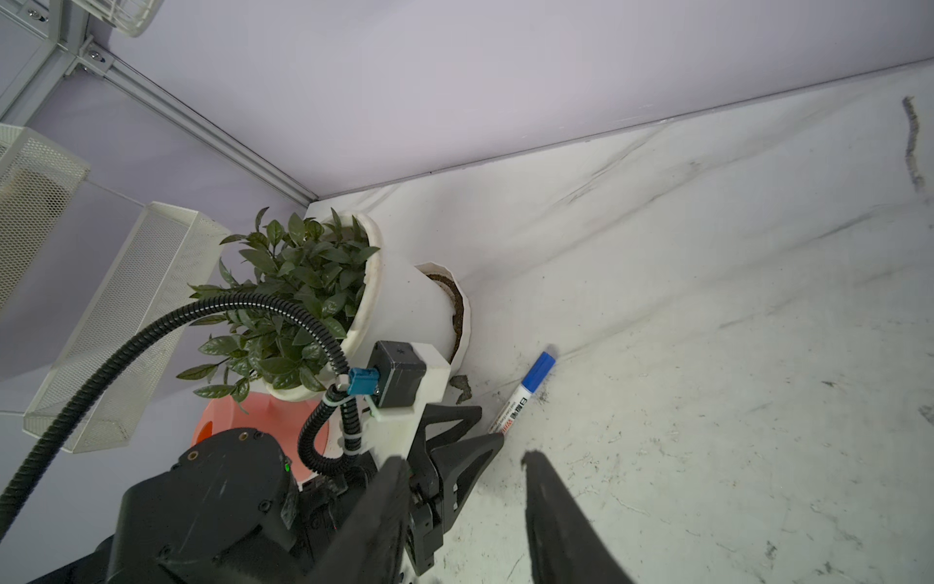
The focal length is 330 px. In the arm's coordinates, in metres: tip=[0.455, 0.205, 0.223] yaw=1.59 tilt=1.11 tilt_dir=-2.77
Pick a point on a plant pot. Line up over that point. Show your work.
Plant pot: pixel (406, 309)
Going straight down, the gripper lands at: (615, 480)
Error right in the picture ≈ -0.126 m
Error up in the picture ≈ 0.124 m
Picture right, in the arm's axes = (cos(yaw), sin(yaw)) = (cos(1.59), sin(1.59)) = (-0.019, 1.000)
Picture up, in the arm's axes = (-sin(yaw), cos(yaw)) = (-1.000, -0.019)
Move = error right * picture right + error up * picture up = -0.126 * (-0.019, 1.000) + 0.124 * (-1.000, -0.019) = (-0.122, -0.128) m
New position = tip + move = (0.455, 0.205) + (-0.122, -0.128) = (0.333, 0.077) m
Distance to move = sqrt((-0.122)^2 + (-0.128)^2) = 0.177 m
Lined up before the move (within 0.02 m)? 0.177 >= 0.02, so no
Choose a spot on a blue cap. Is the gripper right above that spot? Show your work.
Blue cap: pixel (543, 366)
Going straight down, the gripper lands at: (615, 480)
Error right in the picture ≈ -0.038 m
Error up in the picture ≈ 0.082 m
Picture right, in the arm's axes = (cos(yaw), sin(yaw)) = (cos(1.59), sin(1.59)) = (-0.019, 1.000)
Picture up, in the arm's axes = (-sin(yaw), cos(yaw)) = (-1.000, -0.019)
Move = error right * picture right + error up * picture up = -0.038 * (-0.019, 1.000) + 0.082 * (-1.000, -0.019) = (-0.081, -0.040) m
New position = tip + move = (0.455, 0.205) + (-0.081, -0.040) = (0.374, 0.165) m
Distance to move = sqrt((-0.081)^2 + (-0.040)^2) = 0.090 m
Lined up (within 0.02 m)? 0.090 >= 0.02, so no
